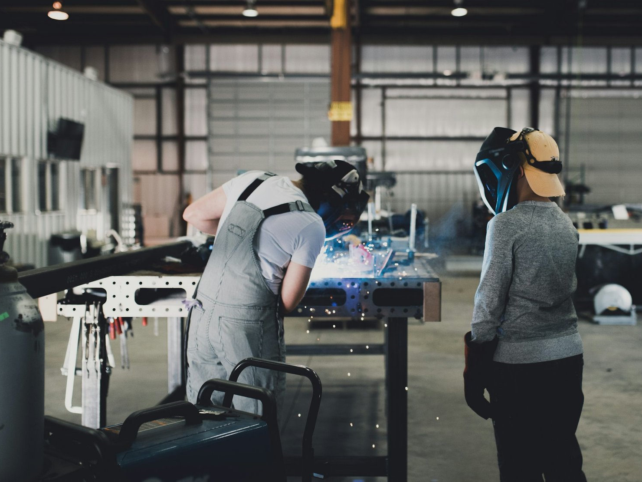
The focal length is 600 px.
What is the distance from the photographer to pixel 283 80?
17.4m

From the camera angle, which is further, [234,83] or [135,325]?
[234,83]

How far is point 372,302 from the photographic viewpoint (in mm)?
2759

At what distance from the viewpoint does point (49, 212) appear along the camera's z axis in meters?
11.0

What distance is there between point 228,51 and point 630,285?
1330cm

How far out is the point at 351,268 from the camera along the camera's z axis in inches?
123

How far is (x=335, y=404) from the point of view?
442 centimetres

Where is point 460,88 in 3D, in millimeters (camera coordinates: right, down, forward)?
(4035, -4398, 17387)

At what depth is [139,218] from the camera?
578 inches

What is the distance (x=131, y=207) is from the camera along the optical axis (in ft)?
47.7

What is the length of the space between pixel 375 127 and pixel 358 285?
599 inches

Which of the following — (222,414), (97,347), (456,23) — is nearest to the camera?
(222,414)

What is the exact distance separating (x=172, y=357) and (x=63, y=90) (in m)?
8.99

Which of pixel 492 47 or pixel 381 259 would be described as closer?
pixel 381 259

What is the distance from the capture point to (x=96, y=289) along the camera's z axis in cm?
289

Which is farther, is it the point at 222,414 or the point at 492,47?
the point at 492,47

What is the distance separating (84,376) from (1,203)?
803 cm

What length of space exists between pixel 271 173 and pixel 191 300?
28.0 inches

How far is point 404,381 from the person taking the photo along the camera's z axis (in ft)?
9.10

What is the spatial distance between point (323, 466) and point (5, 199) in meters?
8.73

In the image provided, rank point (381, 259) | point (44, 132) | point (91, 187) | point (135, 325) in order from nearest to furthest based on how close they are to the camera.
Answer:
point (381, 259), point (135, 325), point (44, 132), point (91, 187)

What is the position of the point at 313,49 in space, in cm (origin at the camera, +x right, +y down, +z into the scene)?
(-22, -554, 1749)

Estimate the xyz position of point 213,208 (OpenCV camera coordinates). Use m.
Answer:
(-0.46, -0.14, 2.57)
